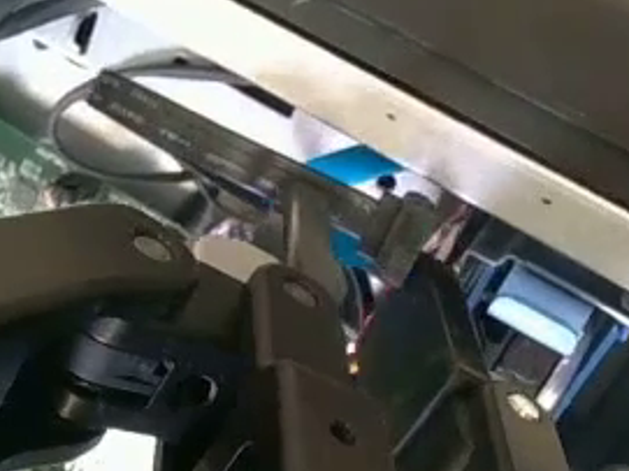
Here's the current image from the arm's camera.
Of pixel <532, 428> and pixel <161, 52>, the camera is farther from pixel <161, 52>.
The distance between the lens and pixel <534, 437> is 11.5 centimetres.
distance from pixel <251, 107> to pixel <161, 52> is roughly 2.8 centimetres
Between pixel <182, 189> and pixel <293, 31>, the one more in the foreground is pixel <293, 31>.
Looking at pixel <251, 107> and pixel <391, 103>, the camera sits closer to pixel <391, 103>.
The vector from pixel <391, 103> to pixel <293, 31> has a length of 2.0 centimetres.
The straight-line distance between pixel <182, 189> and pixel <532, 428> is 23.3 centimetres.
